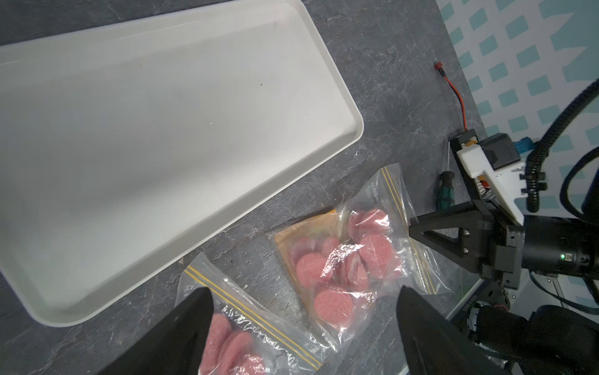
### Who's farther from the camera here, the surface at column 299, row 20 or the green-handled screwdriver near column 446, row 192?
The green-handled screwdriver near column 446, row 192 lies farther out.

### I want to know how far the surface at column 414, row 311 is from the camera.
Roughly 82 mm.

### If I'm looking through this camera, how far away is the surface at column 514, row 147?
I'd say 212 mm.

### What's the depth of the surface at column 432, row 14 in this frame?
The camera is 473 mm from the surface at column 432, row 14.

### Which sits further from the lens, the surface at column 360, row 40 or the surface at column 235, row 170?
The farther one is the surface at column 360, row 40.

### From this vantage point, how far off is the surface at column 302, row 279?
Roughly 250 mm.

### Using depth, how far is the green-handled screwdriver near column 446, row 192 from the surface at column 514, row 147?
I get 180 mm.

